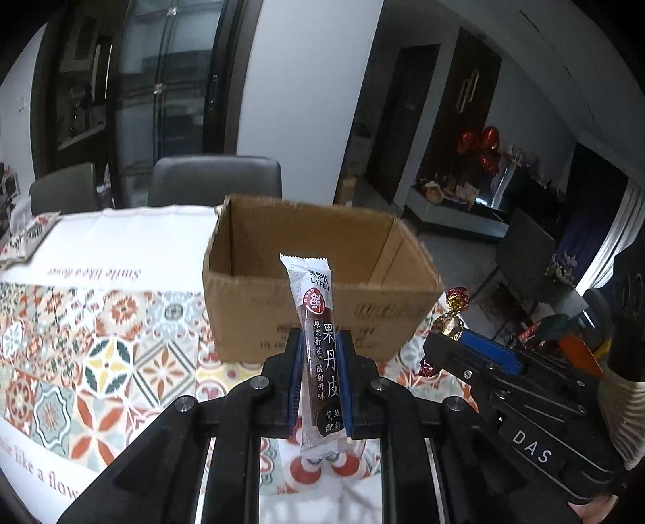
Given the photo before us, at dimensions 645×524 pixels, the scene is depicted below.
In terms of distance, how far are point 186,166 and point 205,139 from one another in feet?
2.559

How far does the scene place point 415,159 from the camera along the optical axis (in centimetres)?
225.5

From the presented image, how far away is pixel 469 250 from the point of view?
235.3cm

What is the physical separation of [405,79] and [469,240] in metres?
2.154

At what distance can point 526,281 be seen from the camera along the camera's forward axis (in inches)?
40.84

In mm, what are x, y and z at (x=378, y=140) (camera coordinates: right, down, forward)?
(806, -1840, 2983)

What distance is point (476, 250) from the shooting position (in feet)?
7.944

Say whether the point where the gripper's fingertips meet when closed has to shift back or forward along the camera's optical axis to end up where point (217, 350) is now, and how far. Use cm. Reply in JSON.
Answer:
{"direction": "forward", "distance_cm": 12.6}

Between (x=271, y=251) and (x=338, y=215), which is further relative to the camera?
(x=271, y=251)

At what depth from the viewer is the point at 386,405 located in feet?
0.223

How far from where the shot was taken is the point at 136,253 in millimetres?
385

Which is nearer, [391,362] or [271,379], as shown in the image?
[271,379]

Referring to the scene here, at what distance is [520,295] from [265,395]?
1.571 meters

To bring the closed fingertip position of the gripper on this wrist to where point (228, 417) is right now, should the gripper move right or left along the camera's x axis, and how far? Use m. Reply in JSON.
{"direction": "left", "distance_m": 0.027}

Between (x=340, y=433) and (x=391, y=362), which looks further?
(x=391, y=362)

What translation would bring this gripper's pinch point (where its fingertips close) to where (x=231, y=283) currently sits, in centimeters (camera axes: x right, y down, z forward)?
(-6.8, -2.7, 5.5)

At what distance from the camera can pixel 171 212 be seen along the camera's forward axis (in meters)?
0.508

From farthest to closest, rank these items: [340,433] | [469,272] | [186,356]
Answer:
[469,272] → [186,356] → [340,433]

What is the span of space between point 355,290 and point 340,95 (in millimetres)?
1255

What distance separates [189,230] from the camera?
47.0cm

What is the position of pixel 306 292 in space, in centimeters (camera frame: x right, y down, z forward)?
(-0.7, 1.0, 12.8)

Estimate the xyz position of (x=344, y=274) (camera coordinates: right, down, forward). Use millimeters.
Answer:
(39, 1, 393)

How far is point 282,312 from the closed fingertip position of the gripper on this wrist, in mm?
91

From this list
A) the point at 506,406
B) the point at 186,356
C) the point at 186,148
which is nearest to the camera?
the point at 506,406

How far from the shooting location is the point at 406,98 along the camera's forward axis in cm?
226.4

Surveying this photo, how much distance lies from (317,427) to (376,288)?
136 mm

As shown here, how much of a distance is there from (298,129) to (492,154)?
2.233 metres
